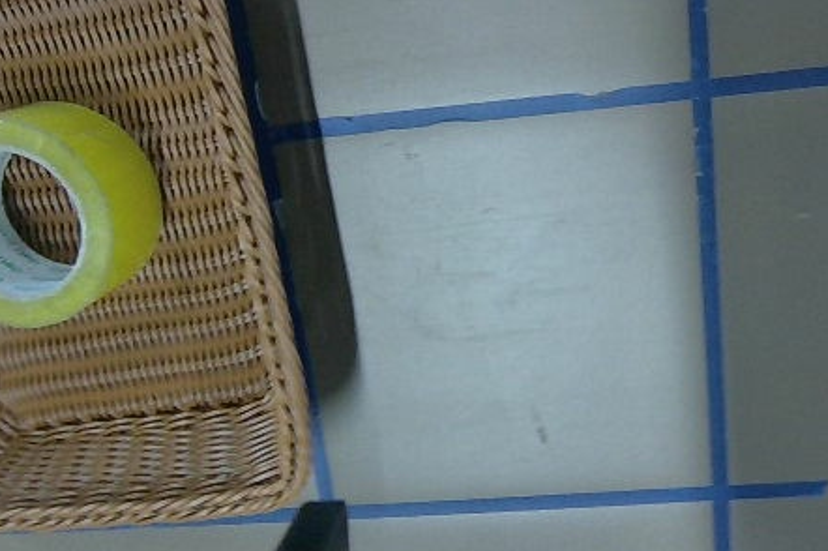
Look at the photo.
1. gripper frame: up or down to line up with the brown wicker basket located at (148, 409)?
down
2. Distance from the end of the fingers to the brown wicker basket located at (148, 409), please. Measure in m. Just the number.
0.434
